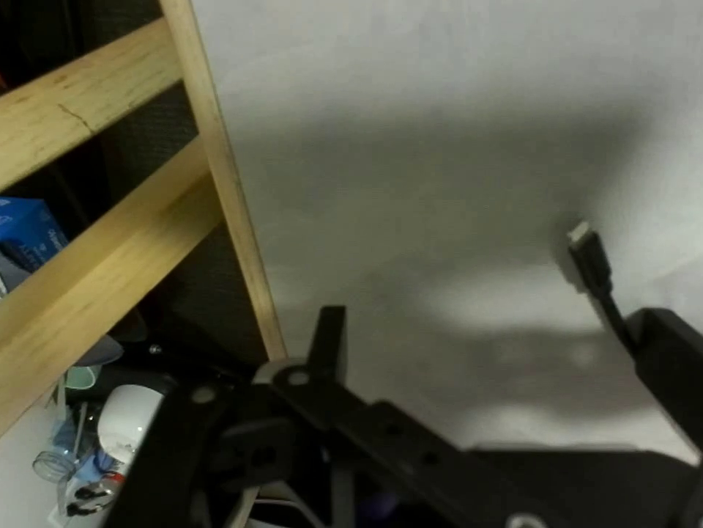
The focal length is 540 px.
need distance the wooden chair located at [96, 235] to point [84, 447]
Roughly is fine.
Roughly 94 cm.
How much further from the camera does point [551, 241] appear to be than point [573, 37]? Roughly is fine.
Depth difference is 3 cm.
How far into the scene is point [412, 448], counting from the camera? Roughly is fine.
9 cm, roughly.
